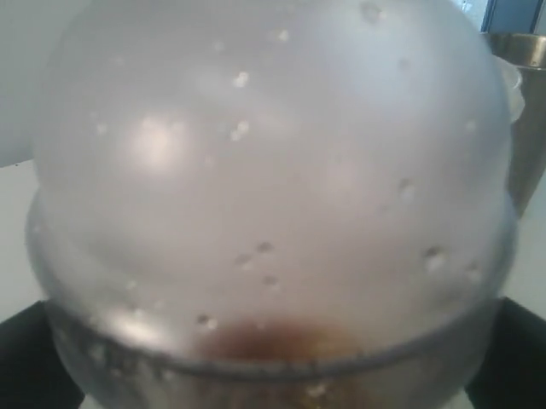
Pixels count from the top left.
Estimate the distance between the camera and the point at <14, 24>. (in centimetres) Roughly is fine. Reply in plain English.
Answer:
Seen from the camera, the point at <14, 24> lies at a depth of 36 cm.
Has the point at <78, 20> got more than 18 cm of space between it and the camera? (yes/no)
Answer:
yes
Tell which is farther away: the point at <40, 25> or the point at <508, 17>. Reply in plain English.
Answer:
Looking at the point at <40, 25> and the point at <508, 17>, the one further back is the point at <508, 17>.
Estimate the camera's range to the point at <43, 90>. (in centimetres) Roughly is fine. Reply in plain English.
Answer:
The distance between the lens and the point at <43, 90> is 40 cm.
